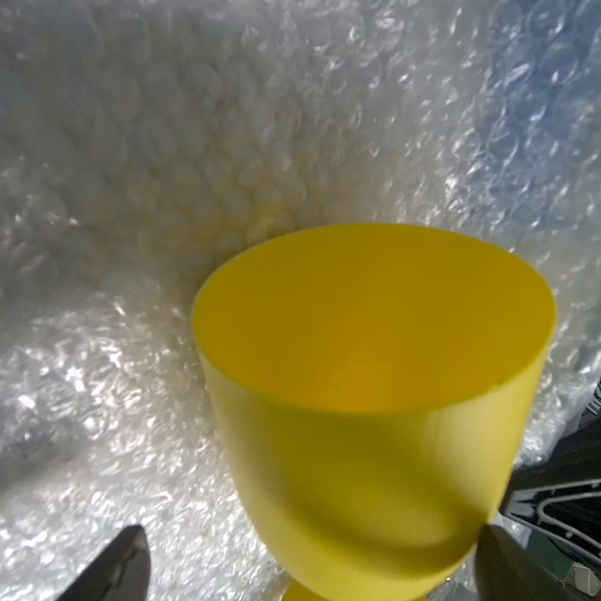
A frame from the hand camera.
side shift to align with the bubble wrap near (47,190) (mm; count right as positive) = -54
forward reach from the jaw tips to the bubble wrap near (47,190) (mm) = 24
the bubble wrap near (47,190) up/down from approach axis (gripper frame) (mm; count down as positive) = -70
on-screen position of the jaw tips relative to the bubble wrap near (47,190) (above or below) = below
